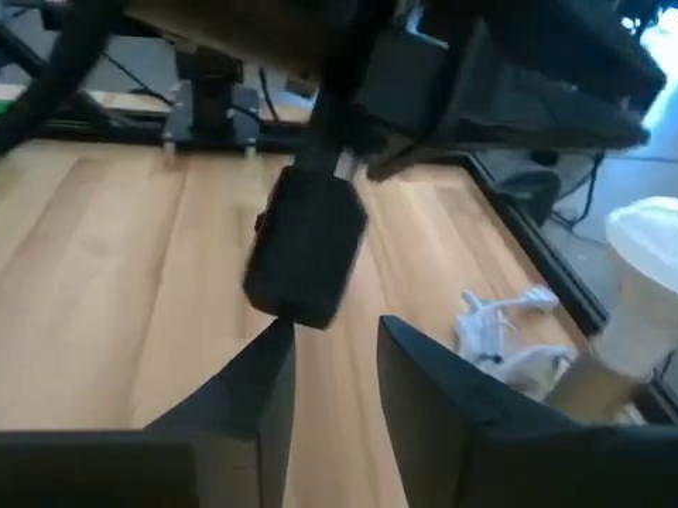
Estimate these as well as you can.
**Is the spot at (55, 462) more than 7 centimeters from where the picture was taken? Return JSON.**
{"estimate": false}

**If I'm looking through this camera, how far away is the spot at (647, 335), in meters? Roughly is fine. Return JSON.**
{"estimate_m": 0.27}

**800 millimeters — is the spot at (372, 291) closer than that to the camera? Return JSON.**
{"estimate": true}

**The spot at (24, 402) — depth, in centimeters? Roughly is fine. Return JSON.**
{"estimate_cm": 29}

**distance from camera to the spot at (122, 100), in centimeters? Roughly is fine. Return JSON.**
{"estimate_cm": 69}

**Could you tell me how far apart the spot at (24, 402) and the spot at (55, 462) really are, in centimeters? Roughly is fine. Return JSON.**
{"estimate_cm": 33}

